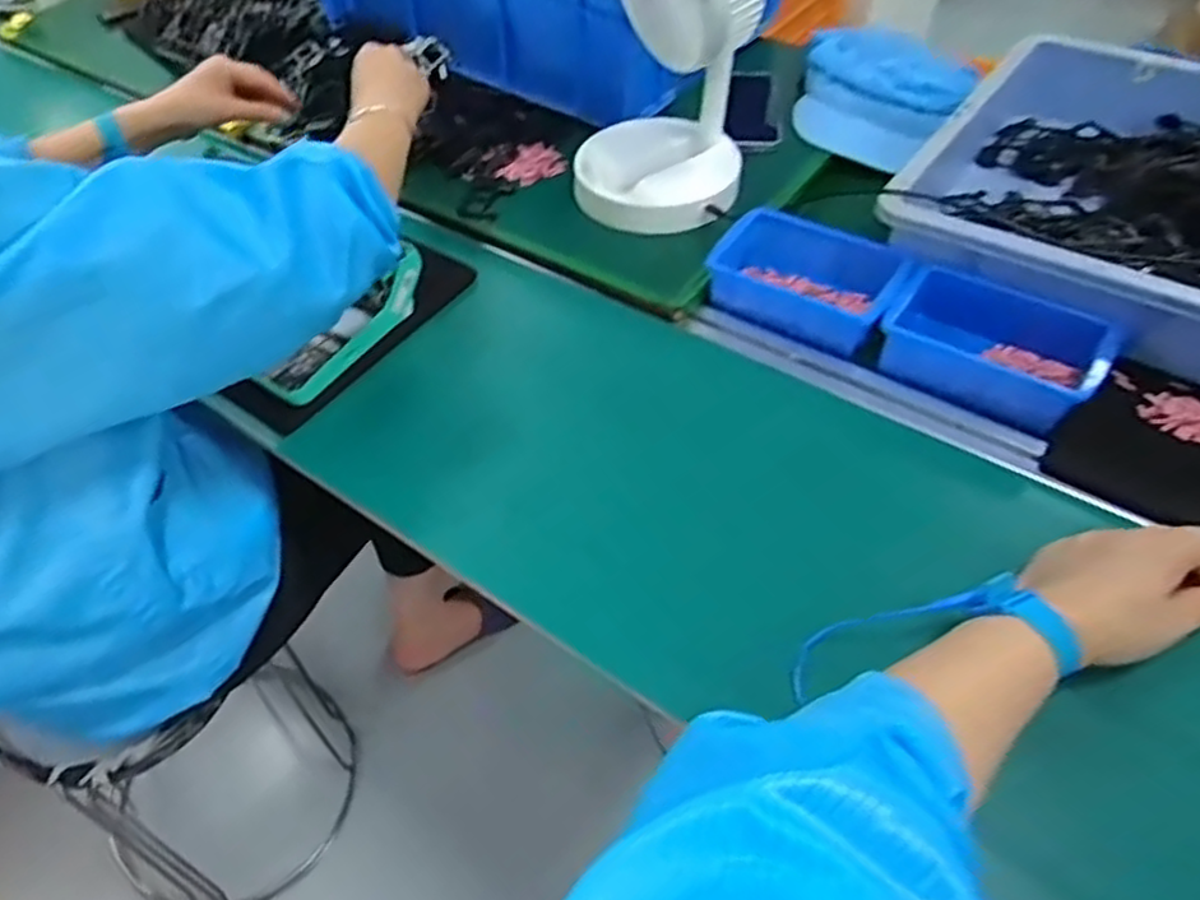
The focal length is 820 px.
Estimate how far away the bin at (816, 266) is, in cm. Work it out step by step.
Edges: (716, 242), (888, 310)
Real size ≈ 16.2 cm
Size in the image = sqrt((888 - 716)^2 + (310 - 242)^2) = 185 px
Depth = focal length * real size / size in the image = 820 * 16.2 / 185 = 71.8 cm
